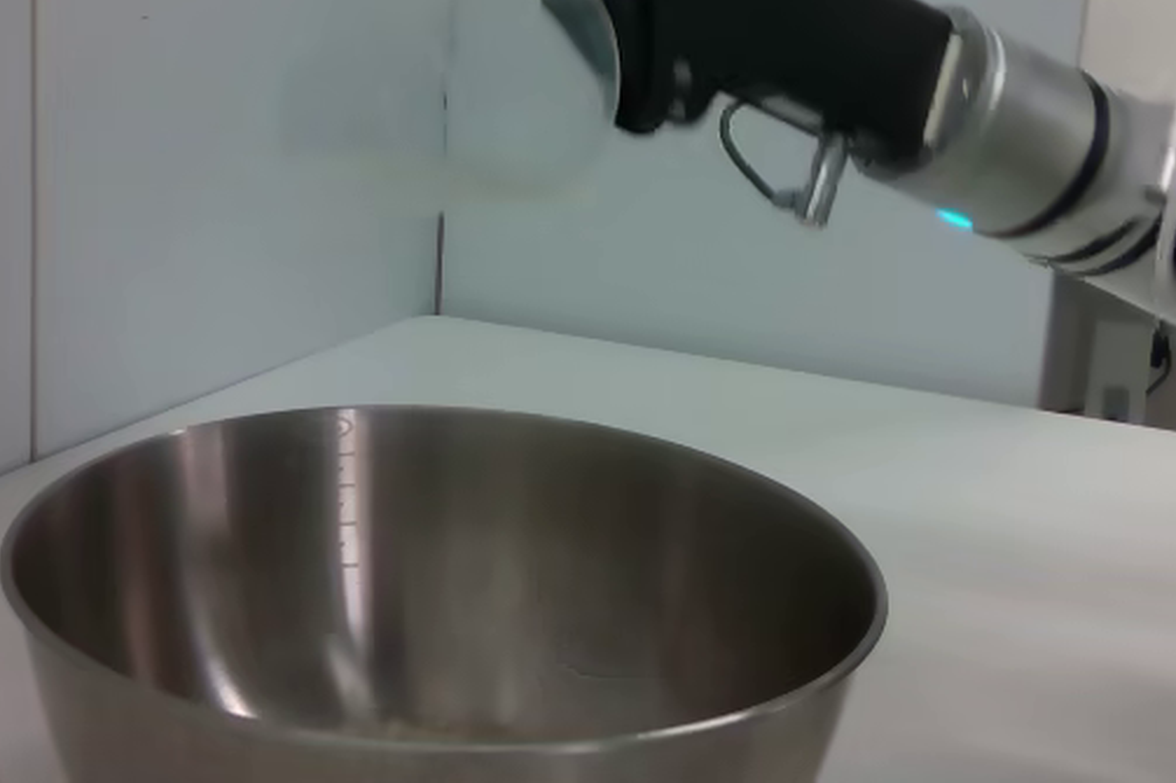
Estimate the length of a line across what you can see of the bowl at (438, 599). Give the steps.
Actual span ≈ 21.2 cm
Edge pixels: (5, 594), (884, 594)
Span in the image = 884 − 5 = 879 px
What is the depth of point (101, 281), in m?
0.696
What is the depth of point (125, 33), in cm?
69.7
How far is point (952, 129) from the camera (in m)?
0.451
